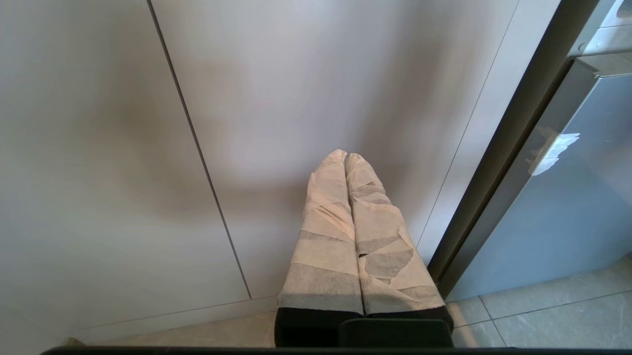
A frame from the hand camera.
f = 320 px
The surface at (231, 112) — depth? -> 45.2 cm.
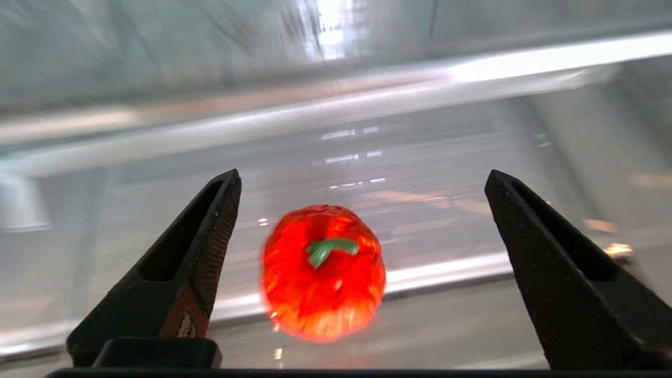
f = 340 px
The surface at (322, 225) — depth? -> 19.8 cm.
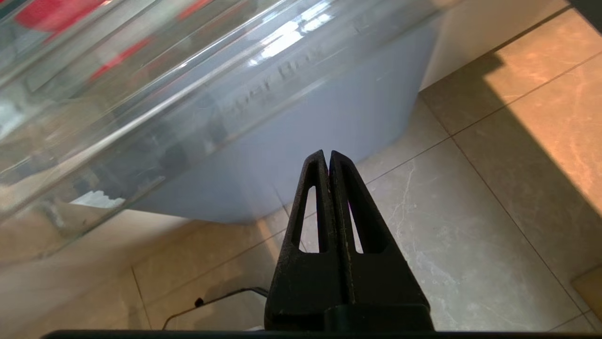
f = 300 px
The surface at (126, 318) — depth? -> 116.9 cm.
